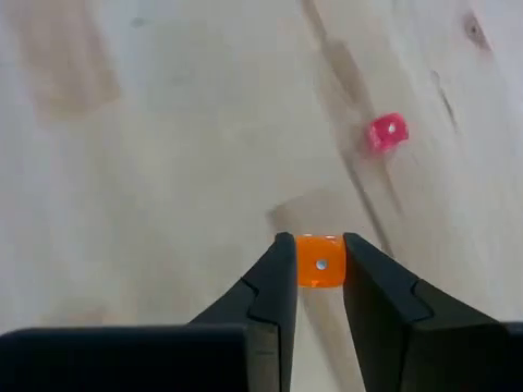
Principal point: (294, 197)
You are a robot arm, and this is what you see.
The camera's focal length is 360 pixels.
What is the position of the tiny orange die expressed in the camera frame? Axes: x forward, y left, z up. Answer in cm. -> 9.8, -0.8, -1.6
